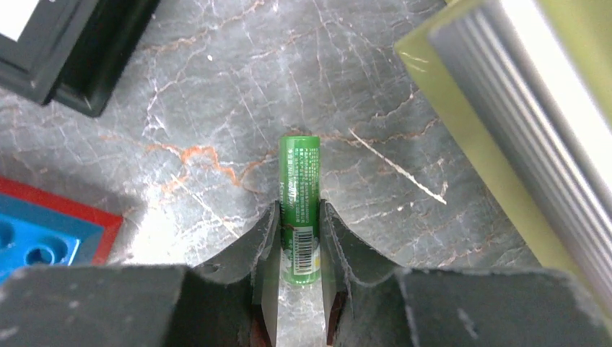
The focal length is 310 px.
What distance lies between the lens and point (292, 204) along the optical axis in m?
0.136

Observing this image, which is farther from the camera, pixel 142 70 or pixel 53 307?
pixel 142 70

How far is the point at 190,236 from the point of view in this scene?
14.8 centimetres

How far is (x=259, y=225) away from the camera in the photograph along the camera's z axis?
111 millimetres

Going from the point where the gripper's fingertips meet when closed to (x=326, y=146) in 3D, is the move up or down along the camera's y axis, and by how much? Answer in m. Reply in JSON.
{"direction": "up", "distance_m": 0.031}

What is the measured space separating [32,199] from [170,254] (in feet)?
0.188

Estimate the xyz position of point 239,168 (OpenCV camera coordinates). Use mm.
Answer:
(-31, -3, 150)

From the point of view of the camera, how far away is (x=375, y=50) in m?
0.160

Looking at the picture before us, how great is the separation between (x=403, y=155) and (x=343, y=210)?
44mm

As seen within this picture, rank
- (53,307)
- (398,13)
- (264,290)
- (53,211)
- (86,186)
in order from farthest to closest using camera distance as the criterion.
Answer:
(398,13), (86,186), (53,211), (264,290), (53,307)

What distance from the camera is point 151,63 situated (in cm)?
14.0

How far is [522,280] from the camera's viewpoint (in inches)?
1.27

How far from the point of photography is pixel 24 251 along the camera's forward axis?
100mm

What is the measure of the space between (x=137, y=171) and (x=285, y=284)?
0.089 meters

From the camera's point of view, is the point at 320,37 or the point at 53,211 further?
the point at 320,37

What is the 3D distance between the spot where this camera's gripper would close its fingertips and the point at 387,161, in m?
0.054

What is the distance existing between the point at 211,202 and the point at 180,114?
0.142ft

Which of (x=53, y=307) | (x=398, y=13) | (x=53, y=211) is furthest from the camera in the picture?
(x=398, y=13)

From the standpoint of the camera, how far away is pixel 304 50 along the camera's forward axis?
0.502 feet

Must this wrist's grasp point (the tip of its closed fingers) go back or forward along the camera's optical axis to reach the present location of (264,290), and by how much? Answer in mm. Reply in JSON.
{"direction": "back", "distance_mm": 79}

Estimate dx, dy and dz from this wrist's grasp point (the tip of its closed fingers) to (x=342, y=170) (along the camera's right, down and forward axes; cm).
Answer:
(2.1, -1.9, 1.1)

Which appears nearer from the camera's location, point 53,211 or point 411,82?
point 53,211

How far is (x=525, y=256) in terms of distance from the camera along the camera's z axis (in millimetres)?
187

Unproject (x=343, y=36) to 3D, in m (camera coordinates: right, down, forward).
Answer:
(0.020, -0.069, 0.157)

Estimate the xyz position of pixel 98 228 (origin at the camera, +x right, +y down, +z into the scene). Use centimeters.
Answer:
(-7.9, 2.1, 11.8)

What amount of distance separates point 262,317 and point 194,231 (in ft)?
0.302
